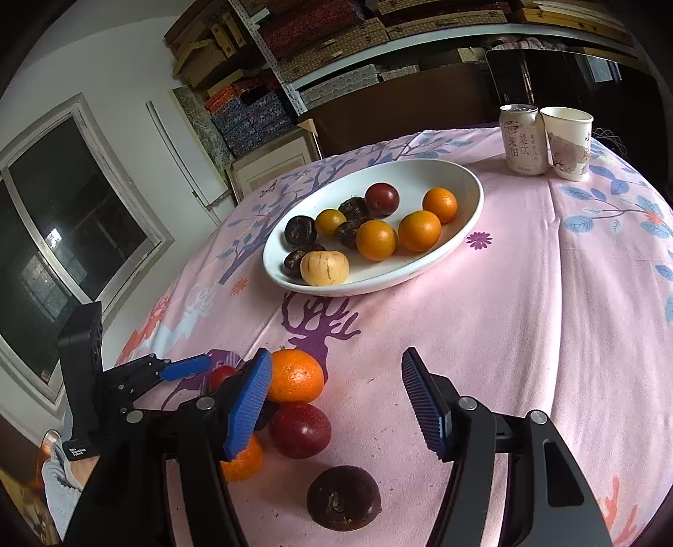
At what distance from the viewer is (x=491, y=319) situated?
15.9 centimetres

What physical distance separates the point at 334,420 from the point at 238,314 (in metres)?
0.189

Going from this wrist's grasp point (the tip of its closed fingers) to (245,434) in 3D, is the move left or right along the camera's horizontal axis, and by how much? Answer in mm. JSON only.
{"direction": "left", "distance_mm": 33}

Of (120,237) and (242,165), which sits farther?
(242,165)

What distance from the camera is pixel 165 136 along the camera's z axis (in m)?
1.052

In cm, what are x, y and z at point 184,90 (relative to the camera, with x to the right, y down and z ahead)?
(-96.7, -123.0, 105.3)

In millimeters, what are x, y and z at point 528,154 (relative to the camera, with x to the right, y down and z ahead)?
(236, -165, 226)

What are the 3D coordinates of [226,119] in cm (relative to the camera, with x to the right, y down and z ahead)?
(-69.7, -104.2, 126.3)

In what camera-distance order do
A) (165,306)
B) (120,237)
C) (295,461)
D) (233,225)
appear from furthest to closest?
(120,237), (233,225), (165,306), (295,461)

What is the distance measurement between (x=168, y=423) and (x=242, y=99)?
5.511 ft

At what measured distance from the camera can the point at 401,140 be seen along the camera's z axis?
0.498 metres

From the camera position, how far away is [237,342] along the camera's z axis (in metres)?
0.262

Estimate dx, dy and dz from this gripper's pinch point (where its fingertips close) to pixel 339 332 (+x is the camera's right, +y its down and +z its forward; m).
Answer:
(0.000, 0.001, 0.083)

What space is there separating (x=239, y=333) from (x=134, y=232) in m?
1.345

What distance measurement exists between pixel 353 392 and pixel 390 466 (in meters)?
0.060

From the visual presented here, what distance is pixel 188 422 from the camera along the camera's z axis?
0.062 metres

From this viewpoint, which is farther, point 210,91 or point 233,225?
point 210,91

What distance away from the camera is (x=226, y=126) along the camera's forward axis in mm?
1298

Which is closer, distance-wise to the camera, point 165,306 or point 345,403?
point 345,403

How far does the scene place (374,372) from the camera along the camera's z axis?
0.174 meters

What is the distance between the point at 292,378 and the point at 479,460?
124 millimetres

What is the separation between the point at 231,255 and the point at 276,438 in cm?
37.1

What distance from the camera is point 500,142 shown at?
33.3cm

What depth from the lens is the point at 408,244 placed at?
0.709 feet

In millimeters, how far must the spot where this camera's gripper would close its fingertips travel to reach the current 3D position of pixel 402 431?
63

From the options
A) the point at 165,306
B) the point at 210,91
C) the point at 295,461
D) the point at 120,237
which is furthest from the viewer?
the point at 210,91

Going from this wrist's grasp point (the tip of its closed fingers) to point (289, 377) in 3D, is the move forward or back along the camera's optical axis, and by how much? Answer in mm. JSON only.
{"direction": "forward", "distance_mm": 24}
